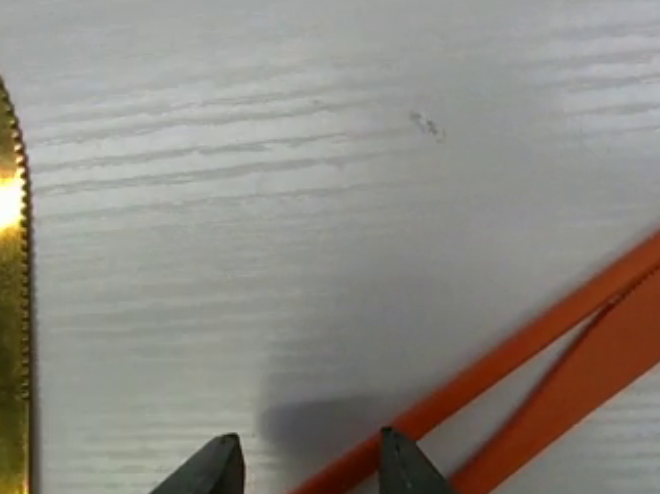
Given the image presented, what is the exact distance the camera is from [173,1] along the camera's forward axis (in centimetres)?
15.2

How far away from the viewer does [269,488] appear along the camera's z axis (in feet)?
0.524

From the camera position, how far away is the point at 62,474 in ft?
0.549

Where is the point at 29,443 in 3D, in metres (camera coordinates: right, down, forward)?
(-0.063, 0.041, 0.167)

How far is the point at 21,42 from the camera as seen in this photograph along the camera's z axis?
158 millimetres

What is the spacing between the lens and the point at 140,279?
6.27 inches

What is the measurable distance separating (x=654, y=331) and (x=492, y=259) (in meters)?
0.032

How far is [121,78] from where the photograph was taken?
0.510ft

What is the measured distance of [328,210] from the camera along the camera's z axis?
0.497 ft

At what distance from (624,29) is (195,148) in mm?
78

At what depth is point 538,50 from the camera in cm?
14.3

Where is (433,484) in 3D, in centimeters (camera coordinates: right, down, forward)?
(1.5, 3.4, 11.1)

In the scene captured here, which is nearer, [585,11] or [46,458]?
[585,11]

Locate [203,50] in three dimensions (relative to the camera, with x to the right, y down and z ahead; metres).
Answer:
(-0.023, -0.035, 0.152)

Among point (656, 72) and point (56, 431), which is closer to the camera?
point (656, 72)

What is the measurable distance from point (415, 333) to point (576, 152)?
4.3 centimetres

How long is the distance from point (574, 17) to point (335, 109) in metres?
0.044

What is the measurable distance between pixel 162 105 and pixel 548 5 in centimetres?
7.1

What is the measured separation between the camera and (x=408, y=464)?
4.79 inches

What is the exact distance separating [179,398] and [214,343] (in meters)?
0.014
